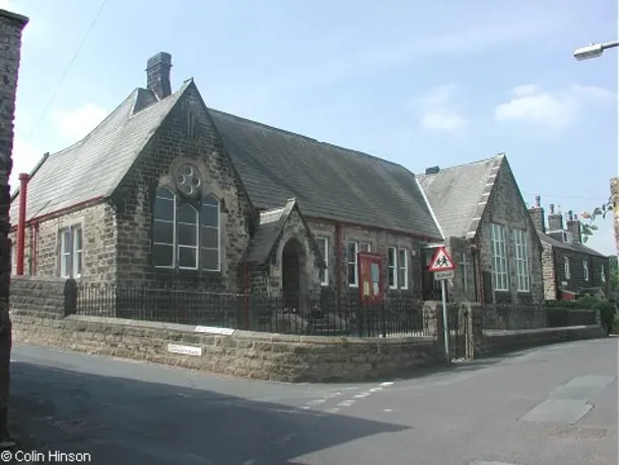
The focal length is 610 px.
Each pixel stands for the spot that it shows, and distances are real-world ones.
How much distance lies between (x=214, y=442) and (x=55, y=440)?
185 centimetres

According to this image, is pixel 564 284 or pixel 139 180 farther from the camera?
pixel 564 284

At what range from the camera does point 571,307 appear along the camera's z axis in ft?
116

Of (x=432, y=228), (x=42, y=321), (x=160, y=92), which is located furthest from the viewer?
(x=432, y=228)

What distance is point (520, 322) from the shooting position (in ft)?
81.8

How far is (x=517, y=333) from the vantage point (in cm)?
1978

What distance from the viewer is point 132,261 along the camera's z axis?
18.0m

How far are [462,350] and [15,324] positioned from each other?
42.9 ft

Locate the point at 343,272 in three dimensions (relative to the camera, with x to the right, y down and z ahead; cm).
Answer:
(143, 169, 2584)

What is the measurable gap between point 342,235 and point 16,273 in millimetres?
12592

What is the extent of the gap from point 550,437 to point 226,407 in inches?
183

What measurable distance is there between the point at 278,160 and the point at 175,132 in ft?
26.5

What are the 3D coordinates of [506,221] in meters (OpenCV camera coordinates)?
(11.15, -0.60, 34.69)

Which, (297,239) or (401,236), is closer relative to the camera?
(297,239)

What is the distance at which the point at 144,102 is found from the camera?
2442 centimetres

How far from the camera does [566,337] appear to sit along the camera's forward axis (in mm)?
24516

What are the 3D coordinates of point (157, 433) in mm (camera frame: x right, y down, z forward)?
(-1907, 2519, 7715)

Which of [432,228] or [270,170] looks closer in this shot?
[270,170]

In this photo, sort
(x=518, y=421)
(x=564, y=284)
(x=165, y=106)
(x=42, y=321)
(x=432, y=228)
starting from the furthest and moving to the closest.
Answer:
1. (x=564, y=284)
2. (x=432, y=228)
3. (x=165, y=106)
4. (x=42, y=321)
5. (x=518, y=421)

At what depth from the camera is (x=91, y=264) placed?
1877 centimetres

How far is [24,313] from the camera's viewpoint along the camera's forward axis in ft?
59.2

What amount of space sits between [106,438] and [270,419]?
2326mm

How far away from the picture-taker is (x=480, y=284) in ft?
104
